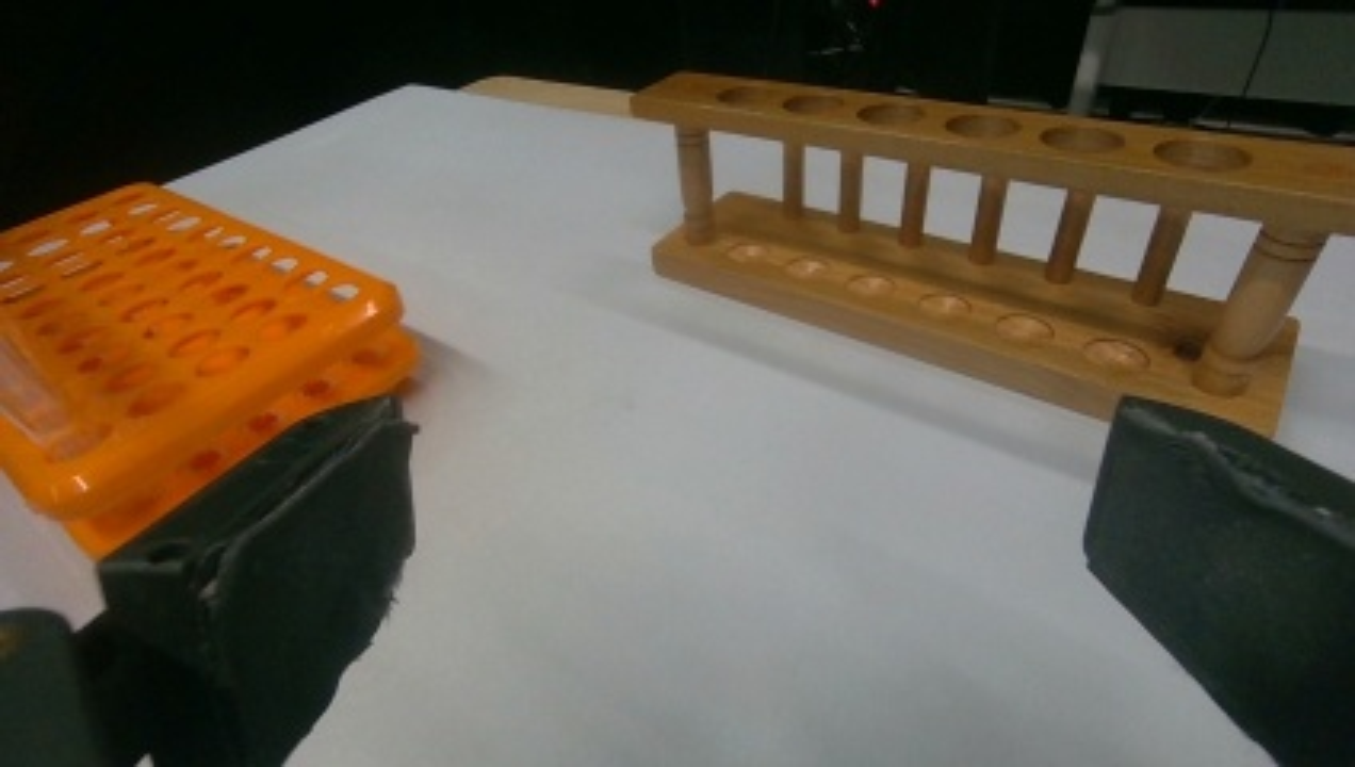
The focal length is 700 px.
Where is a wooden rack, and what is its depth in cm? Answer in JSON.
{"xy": [1078, 337], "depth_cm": 24.5}
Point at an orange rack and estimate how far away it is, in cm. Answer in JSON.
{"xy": [196, 333], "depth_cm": 25.1}
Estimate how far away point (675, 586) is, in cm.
20.3
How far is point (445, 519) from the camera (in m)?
0.234
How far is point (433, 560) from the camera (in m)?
0.221
